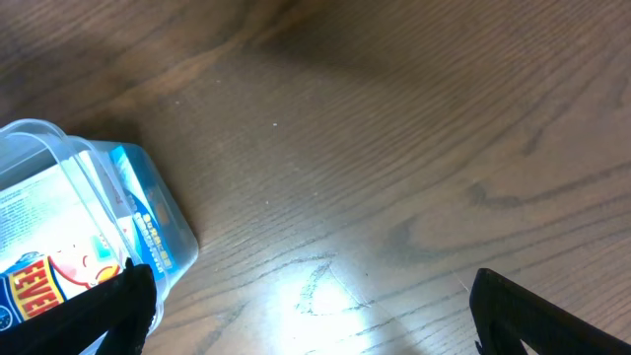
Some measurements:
Q1. Please say if the container at x=116, y=197 is on the left or right of the tool.
A1. Left for the container at x=116, y=197.

Q2. Is the gripper going to be short of the container at x=116, y=197 even after moving 0.09 metres in the direction it points? True or false?
A2. true

